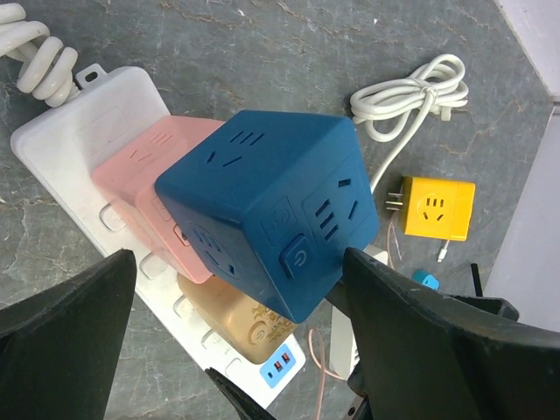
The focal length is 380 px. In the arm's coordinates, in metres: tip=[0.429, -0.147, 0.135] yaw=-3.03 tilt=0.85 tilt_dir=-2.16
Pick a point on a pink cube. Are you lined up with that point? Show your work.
Pink cube: at (123, 177)
Spot straight below the gripper: (126, 199)
Offset right in the picture ≈ -0.022 m
Offset up in the picture ≈ 0.027 m
Picture right, in the arm's axes = (cos(yaw), sin(yaw)) = (cos(-3.03), sin(-3.03)) = (-0.994, -0.111)
Picture up, in the arm's axes = (-sin(yaw), cos(yaw)) = (0.111, -0.994)
Move = offset right × picture right + offset up × picture up = -0.022 × (-0.994, -0.111) + 0.027 × (0.111, -0.994) = (0.025, -0.024) m
Goal = tip + move = (0.429, -0.147) + (0.025, -0.024) = (0.454, -0.171) m
Distance to move = √(0.025² + (-0.024)²) = 0.035 m
Lined up (within 0.02 m)? 0.035 ≥ 0.02, so no
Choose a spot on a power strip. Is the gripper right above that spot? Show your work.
Power strip: at (80, 131)
Spot straight below the gripper: (126, 199)
Offset right in the picture ≈ -0.031 m
Offset up in the picture ≈ 0.047 m
Picture right, in the arm's axes = (cos(yaw), sin(yaw)) = (cos(-3.03), sin(-3.03)) = (-0.994, -0.111)
Picture up, in the arm's axes = (-sin(yaw), cos(yaw)) = (0.111, -0.994)
Move = offset right × picture right + offset up × picture up = -0.031 × (-0.994, -0.111) + 0.047 × (0.111, -0.994) = (0.036, -0.043) m
Goal = tip + move = (0.429, -0.147) + (0.036, -0.043) = (0.465, -0.190) m
Distance to move = √(0.036² + (-0.043)²) = 0.056 m
Lined up (within 0.02 m)? 0.056 ≥ 0.02, so no
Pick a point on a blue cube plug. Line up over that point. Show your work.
Blue cube plug: at (265, 196)
Spot straight below the gripper: (126, 199)
Offset right in the picture ≈ -0.011 m, after correcting for the viewing angle (in raw pixels, the point is right of the landing spot)
Offset up in the picture ≈ 0.033 m
Picture right, in the arm's axes = (cos(yaw), sin(yaw)) = (cos(-3.03), sin(-3.03)) = (-0.994, -0.111)
Picture up, in the arm's axes = (-sin(yaw), cos(yaw)) = (0.111, -0.994)
Move = offset right × picture right + offset up × picture up = -0.011 × (-0.994, -0.111) + 0.033 × (0.111, -0.994) = (0.015, -0.032) m
Goal = tip + move = (0.429, -0.147) + (0.015, -0.032) = (0.444, -0.179) m
Distance to move = √(0.015² + (-0.032)²) = 0.035 m
Lined up to begin with (within 0.02 m)? 0.035 ≥ 0.02, so no
